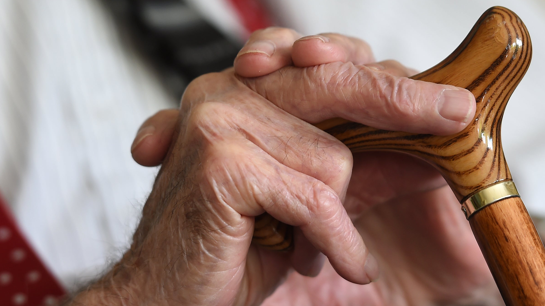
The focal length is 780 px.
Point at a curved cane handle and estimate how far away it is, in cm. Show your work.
Pixel: (464, 148)
Edge pixels: (274, 249), (529, 49)
Apparent span = sqrt((529 - 274)^2 + (249 - 49)^2) = 324 px
Physical span: about 12.6 cm
Distance from the camera = focal length * physical span / apparent span = 780 * 12.6 / 324 = 30.3 cm
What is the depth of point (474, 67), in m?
0.30
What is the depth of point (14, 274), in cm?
41.8
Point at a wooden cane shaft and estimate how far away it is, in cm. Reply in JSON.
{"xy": [504, 230], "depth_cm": 29.7}
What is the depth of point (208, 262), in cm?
30.2
